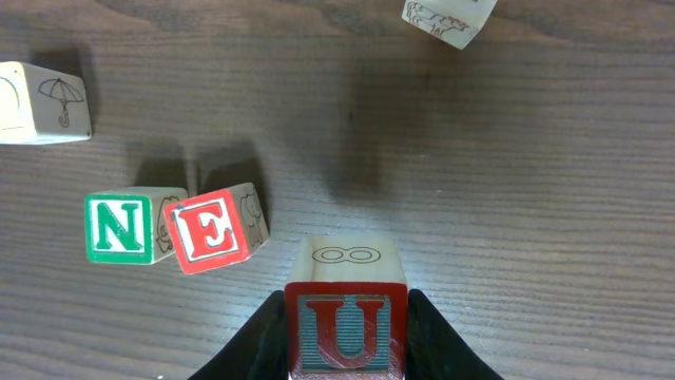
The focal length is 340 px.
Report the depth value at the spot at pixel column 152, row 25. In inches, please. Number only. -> 6.3
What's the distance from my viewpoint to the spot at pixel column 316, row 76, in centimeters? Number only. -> 15.6
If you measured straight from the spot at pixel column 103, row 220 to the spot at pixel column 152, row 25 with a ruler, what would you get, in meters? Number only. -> 0.092
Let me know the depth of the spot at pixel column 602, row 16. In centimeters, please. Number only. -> 14.5
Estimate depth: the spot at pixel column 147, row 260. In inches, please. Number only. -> 5.5
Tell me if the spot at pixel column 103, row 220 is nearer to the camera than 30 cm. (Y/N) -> Y
